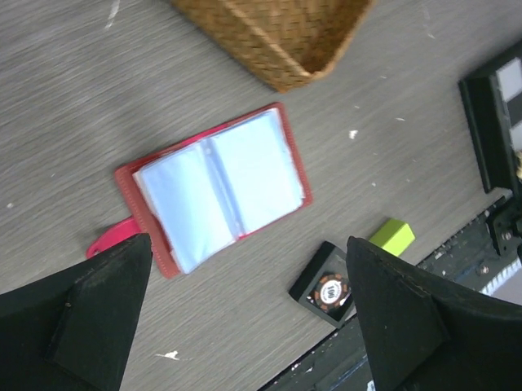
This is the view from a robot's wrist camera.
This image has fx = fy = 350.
Operator: If the robot shifts sideways to the camera's left, does it go away from or toward the red card holder at x=144, y=217?
1) toward 2) away from
Robot: 1
Operator: Gust hitting the red card holder at x=144, y=217 on its centre-facing side: would it move left or right in the photo?
1) right 2) left
Robot: 2
